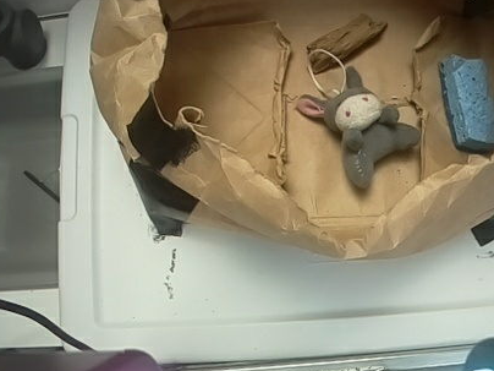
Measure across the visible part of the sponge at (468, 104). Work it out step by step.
True size: about 3.2 cm
Endpoints: (445, 109), (493, 100)
Apparent size = sqrt((493 - 445)^2 + (109 - 100)^2) = 49 px
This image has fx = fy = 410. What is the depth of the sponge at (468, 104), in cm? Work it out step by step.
Depth = focal length * true size / apparent size = 410 * 3.2 / 49 = 26.8 cm
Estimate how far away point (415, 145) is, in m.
0.27
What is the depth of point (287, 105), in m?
0.28
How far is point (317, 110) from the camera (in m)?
0.28
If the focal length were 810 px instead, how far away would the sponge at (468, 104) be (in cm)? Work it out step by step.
Depth = focal length * true size / apparent size = 810 * 3.2 / 49 = 52.9 cm
